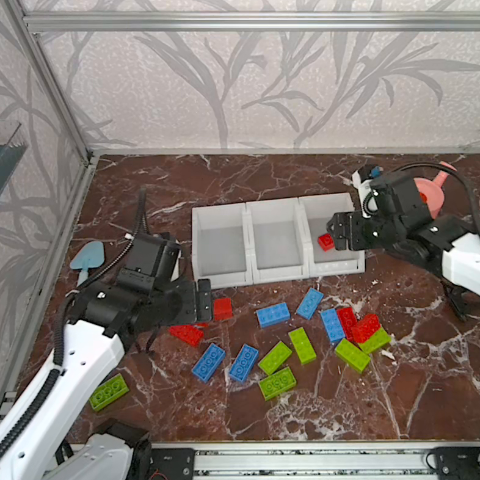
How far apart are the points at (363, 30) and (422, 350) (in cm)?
69.1
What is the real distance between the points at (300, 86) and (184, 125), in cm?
33.3
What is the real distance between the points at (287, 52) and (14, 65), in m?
0.597
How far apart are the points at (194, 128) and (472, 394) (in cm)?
88.8
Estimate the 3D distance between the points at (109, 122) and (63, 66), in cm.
18.4
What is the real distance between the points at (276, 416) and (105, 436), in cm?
29.9
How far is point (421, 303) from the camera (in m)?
0.952
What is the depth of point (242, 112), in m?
1.182
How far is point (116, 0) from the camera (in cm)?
94.8
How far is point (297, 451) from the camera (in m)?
0.783
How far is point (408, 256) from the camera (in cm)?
63.2
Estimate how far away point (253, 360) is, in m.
0.859
